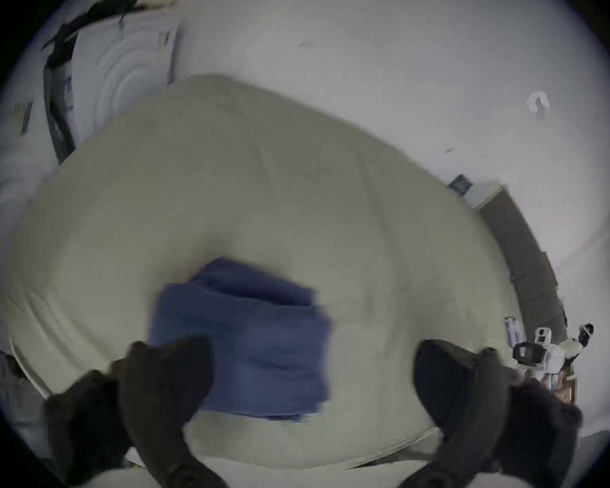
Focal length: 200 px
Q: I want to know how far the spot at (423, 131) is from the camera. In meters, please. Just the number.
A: 0.850
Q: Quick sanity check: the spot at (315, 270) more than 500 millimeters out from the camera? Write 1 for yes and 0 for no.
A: 0
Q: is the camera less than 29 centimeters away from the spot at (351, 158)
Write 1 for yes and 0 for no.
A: 0
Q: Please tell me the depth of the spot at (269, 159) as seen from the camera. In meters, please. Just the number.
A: 0.434
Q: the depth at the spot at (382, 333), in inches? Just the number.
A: 12.4
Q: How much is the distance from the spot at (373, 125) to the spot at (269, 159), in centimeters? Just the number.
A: 75.4
